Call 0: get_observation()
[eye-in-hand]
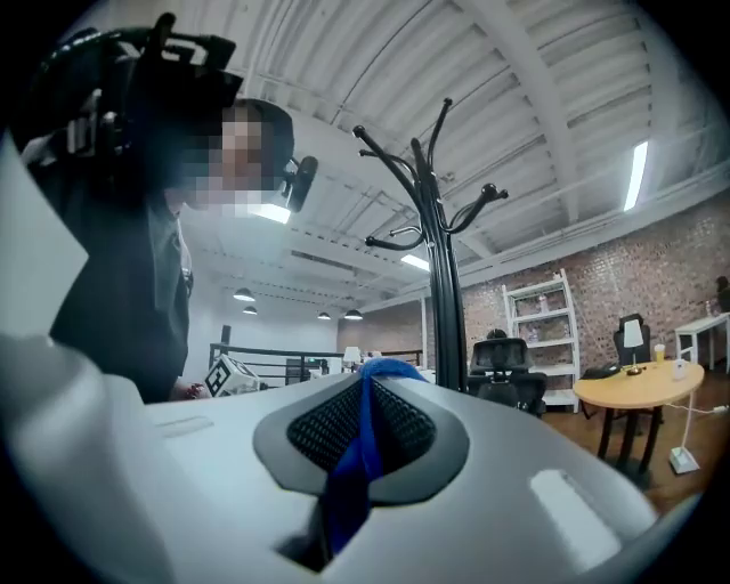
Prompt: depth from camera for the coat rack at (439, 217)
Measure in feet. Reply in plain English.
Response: 1.0 feet, roughly.

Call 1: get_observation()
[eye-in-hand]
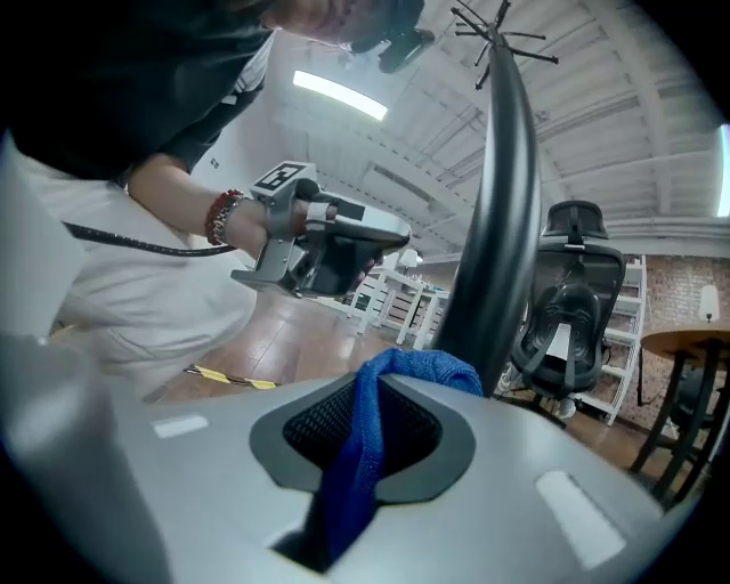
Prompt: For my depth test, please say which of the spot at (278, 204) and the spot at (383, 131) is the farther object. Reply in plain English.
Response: That would be the spot at (383, 131).

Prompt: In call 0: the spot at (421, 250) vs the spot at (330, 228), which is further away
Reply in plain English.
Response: The spot at (421, 250) is the more distant one.

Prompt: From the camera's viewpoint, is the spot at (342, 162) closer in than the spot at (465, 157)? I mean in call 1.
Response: No

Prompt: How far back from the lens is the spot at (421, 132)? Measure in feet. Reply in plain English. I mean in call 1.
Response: The spot at (421, 132) sits about 7.5 feet away.

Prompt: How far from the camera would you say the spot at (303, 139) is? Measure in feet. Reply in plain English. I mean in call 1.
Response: 11.4 feet from the camera.

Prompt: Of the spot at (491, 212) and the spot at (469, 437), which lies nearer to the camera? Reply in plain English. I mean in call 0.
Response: The spot at (469, 437) is the nearer one.

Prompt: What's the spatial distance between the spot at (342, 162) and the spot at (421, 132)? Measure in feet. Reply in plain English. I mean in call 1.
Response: I get 8.6 feet.

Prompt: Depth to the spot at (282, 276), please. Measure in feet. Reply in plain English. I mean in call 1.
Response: Looks like 0.6 feet.

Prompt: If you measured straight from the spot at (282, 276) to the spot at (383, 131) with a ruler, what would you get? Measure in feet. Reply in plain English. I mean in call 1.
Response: Just about 11.5 feet.

